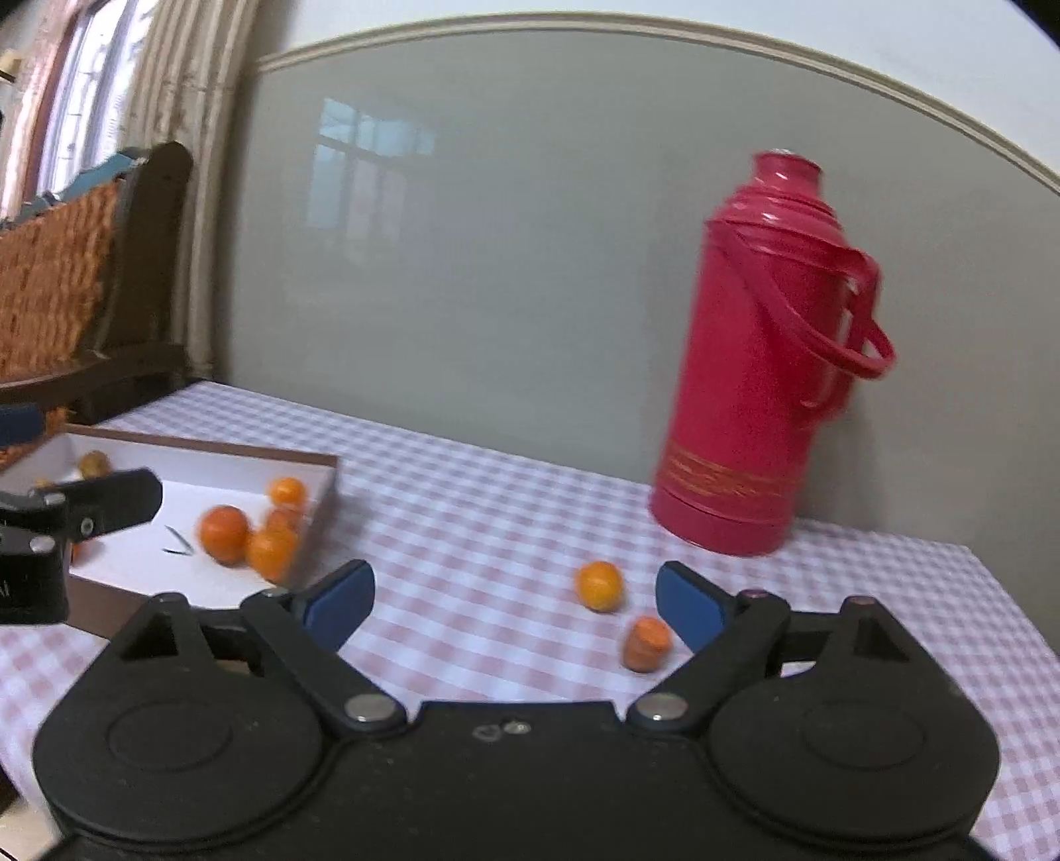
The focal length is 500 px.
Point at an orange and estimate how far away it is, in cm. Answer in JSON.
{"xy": [597, 584], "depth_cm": 32.1}
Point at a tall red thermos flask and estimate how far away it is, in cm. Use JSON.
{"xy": [767, 369], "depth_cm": 36.7}
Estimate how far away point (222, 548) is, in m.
0.29
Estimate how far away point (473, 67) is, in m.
0.49
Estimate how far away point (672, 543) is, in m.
0.43
